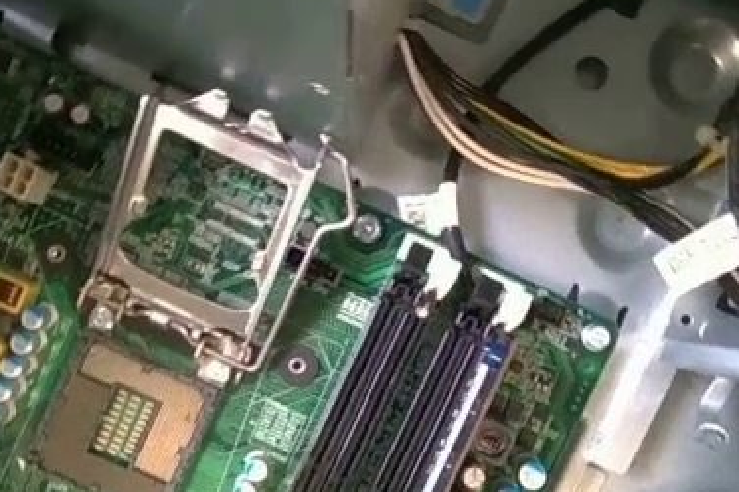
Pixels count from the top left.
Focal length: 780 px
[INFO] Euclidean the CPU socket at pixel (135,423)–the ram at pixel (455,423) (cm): 9
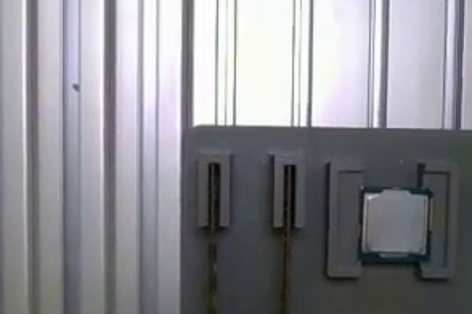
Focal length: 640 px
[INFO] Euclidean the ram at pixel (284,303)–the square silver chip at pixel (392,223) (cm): 7
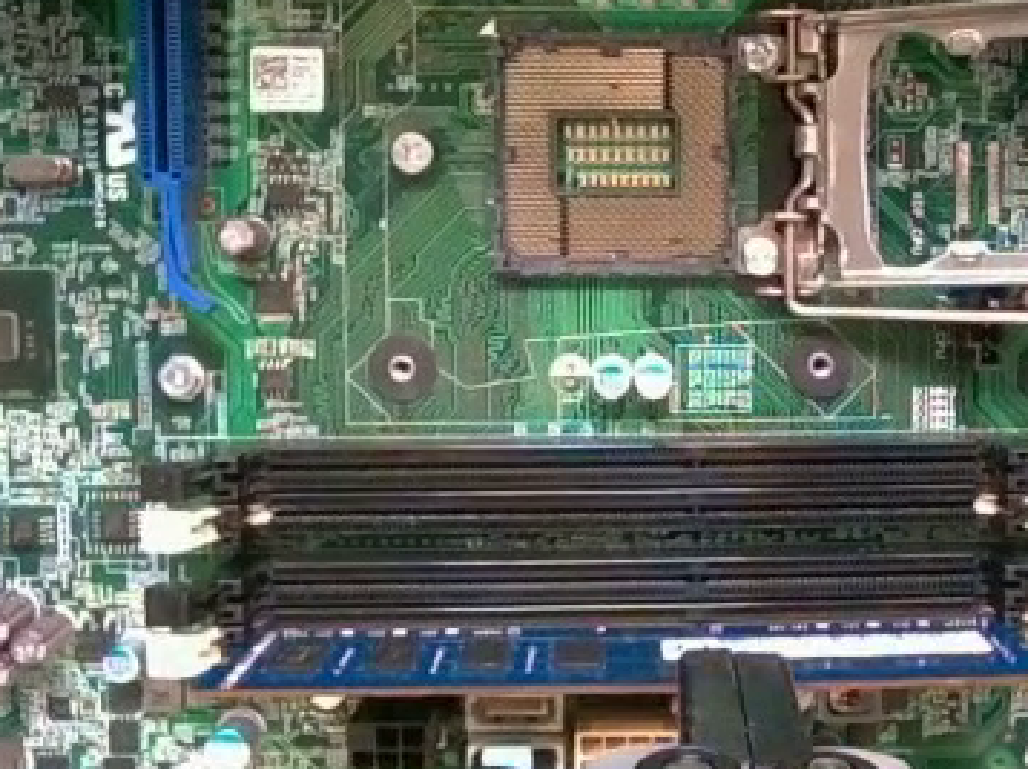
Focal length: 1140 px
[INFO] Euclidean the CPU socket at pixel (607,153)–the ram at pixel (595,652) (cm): 9
